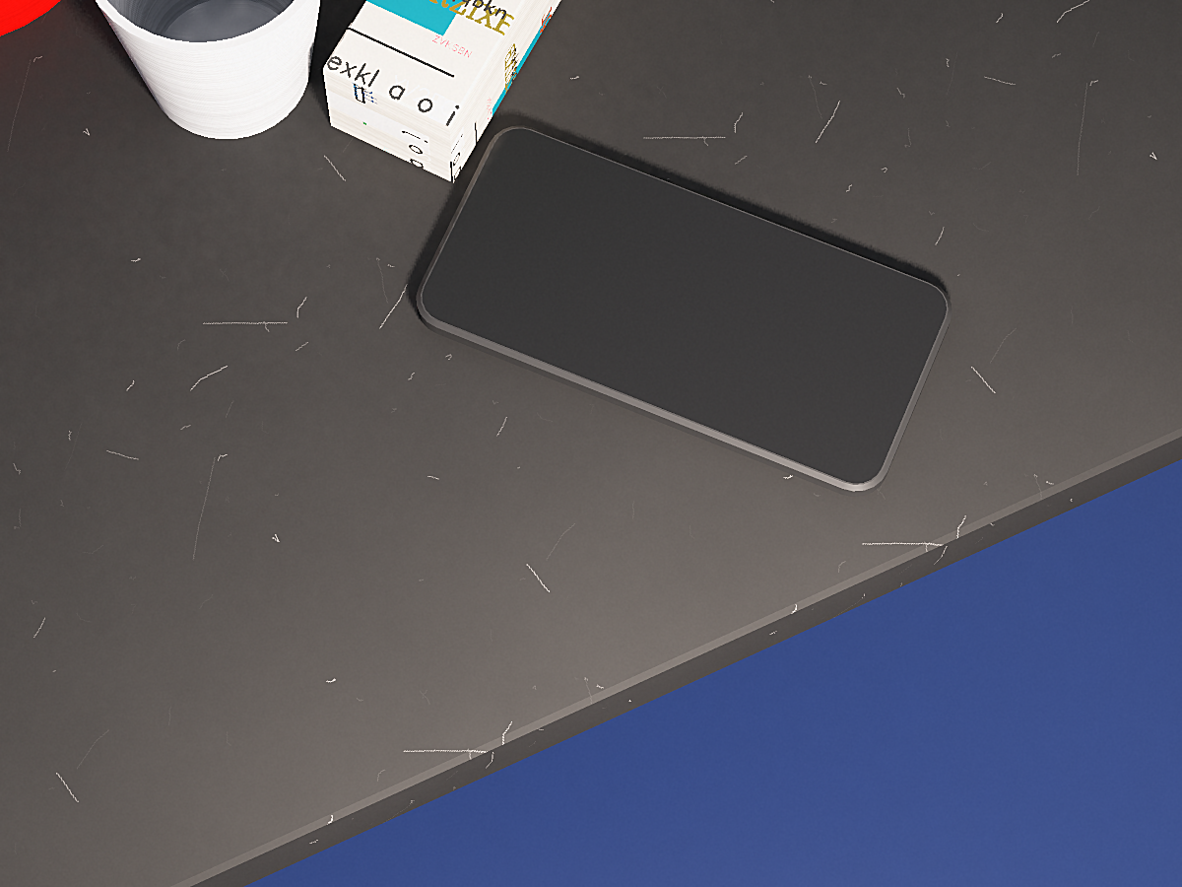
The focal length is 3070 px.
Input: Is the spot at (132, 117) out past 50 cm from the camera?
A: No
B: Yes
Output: B: Yes
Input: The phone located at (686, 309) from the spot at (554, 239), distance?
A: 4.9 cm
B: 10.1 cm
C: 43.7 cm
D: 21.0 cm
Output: A: 4.9 cm
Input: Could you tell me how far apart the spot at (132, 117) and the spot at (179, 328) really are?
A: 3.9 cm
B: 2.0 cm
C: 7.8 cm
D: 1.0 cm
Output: C: 7.8 cm
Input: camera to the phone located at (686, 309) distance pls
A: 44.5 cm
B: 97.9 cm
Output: B: 97.9 cm
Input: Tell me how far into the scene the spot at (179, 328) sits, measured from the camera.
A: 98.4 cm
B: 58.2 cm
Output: A: 98.4 cm
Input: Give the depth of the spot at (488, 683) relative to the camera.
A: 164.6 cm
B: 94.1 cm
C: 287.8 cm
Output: B: 94.1 cm
